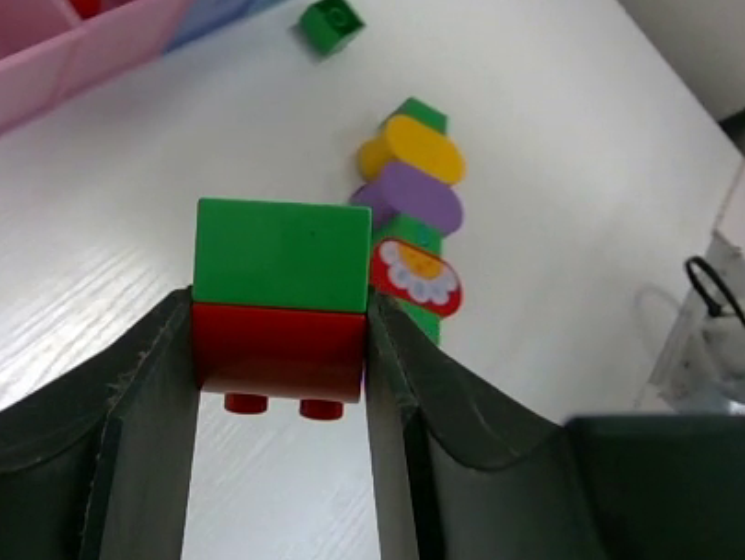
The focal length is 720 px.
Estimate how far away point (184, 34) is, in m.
0.426
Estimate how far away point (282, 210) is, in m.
0.133
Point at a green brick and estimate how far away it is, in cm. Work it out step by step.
Position in the image: (289, 255)
Edges: (195, 250), (368, 260)
Span in pixels = sqrt((368 - 195)**2 + (260 - 250)**2) = 173 px
Physical span ~ 3.2 cm
Depth = focal length * physical span / span in pixels = 720 * 3.2 / 173 = 13.3 cm
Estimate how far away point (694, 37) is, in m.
0.755
